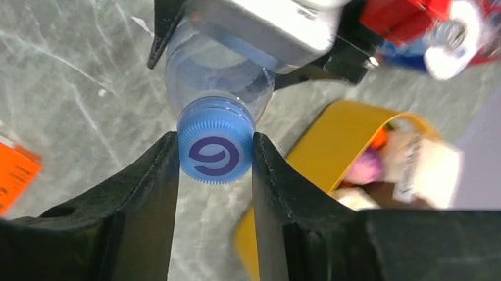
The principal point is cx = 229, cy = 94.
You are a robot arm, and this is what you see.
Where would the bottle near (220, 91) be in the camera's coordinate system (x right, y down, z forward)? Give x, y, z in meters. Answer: -0.004, -0.001, 0.169
